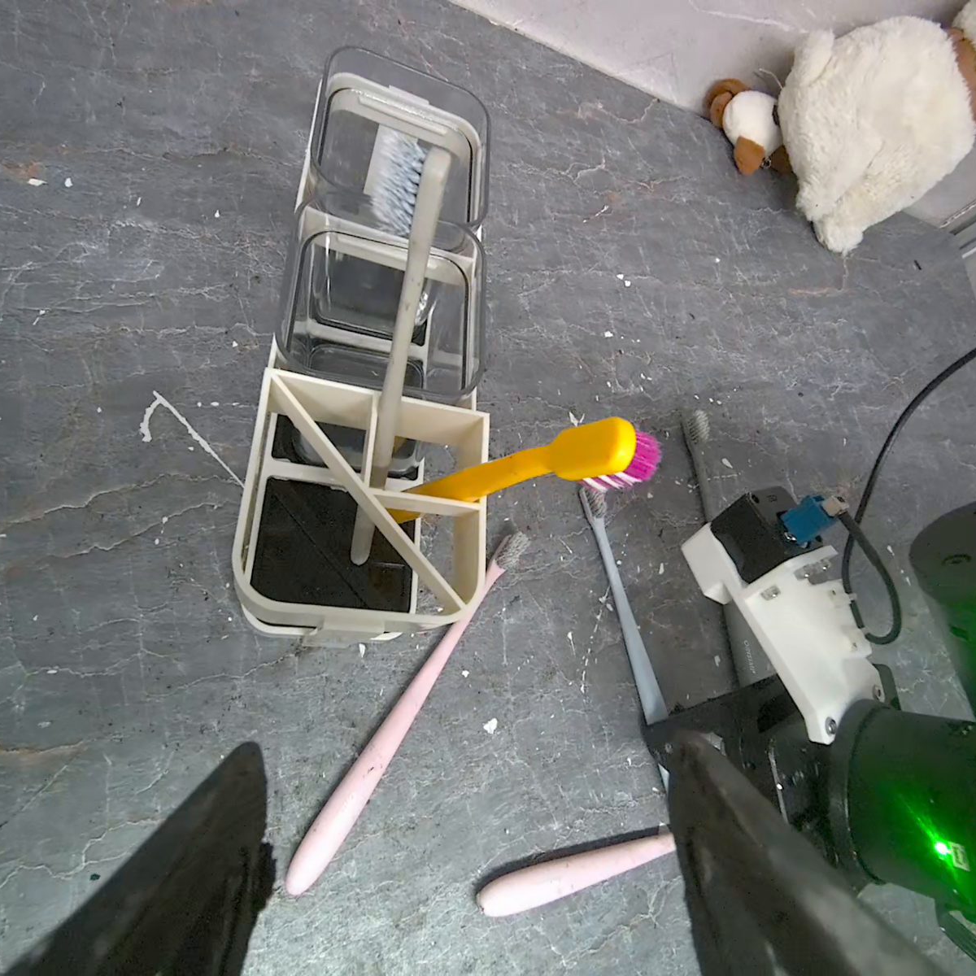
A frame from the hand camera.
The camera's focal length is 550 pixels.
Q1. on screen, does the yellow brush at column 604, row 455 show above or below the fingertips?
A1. above

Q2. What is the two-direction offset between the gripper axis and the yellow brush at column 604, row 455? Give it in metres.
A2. 0.031 m right and 0.032 m up

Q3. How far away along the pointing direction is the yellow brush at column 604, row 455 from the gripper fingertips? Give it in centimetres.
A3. 5.4 cm

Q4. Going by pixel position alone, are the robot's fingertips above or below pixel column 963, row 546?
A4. below

